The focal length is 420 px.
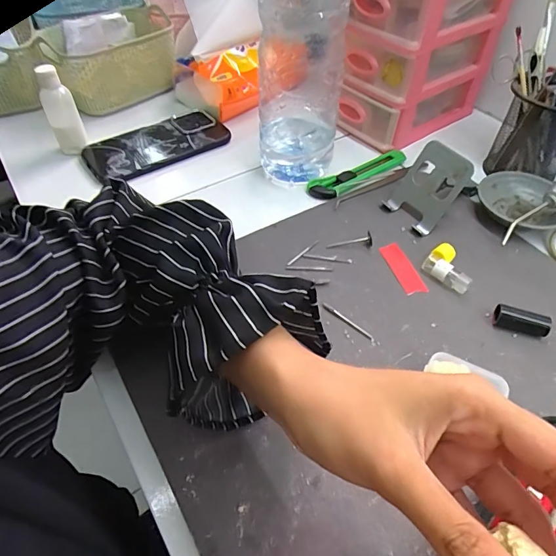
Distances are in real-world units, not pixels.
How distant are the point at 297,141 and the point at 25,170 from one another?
1.046ft

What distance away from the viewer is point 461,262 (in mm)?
394

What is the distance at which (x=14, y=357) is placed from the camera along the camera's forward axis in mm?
232

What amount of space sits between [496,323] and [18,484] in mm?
345

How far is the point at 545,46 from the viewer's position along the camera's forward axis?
42.9cm

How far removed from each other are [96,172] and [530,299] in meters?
0.465

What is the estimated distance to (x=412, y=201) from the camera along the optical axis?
436 millimetres

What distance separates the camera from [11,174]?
491mm

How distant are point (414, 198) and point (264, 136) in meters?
0.182

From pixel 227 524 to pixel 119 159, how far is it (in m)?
0.390

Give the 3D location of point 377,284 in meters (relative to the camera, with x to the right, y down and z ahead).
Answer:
(0.090, 0.006, 0.379)

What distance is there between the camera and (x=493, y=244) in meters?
0.416

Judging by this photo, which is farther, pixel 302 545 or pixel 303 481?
pixel 303 481

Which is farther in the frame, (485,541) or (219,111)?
(219,111)

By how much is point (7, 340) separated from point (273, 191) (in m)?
0.321

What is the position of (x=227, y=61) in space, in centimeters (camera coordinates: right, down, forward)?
(-6.6, -28.2, 55.0)

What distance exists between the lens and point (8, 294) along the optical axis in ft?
0.772

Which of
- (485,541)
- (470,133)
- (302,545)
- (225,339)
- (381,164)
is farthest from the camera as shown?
(470,133)

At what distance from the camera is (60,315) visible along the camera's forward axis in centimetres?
25.5

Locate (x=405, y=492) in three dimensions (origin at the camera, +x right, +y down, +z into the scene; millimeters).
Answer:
(46, 77, 152)

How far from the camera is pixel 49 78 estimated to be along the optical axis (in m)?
0.442

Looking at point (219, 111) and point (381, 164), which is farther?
point (219, 111)

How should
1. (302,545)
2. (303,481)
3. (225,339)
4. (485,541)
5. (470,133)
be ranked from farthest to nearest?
1. (470,133)
2. (303,481)
3. (302,545)
4. (225,339)
5. (485,541)
